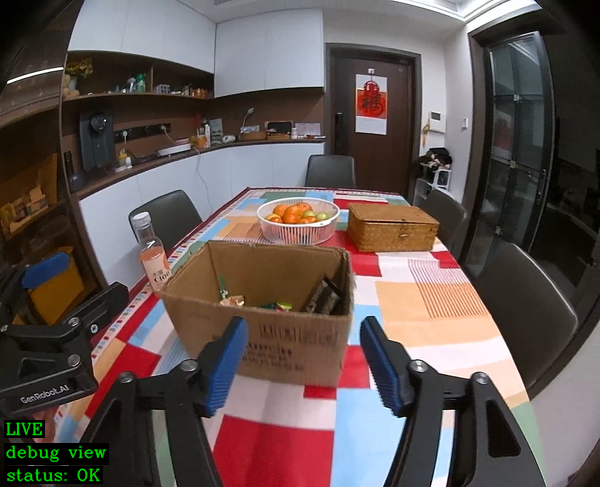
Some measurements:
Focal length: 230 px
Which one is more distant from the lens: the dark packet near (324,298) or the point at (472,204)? the point at (472,204)
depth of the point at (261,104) 1914 mm
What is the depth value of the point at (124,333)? 354 mm
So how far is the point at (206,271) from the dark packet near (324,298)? 204 mm
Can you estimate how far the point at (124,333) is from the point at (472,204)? 2277 mm
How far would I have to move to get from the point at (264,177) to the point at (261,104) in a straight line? 797 mm
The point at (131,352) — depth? 318 mm
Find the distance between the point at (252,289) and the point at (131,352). 277 mm
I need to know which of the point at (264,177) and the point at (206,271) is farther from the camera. the point at (264,177)
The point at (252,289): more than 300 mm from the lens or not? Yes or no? yes
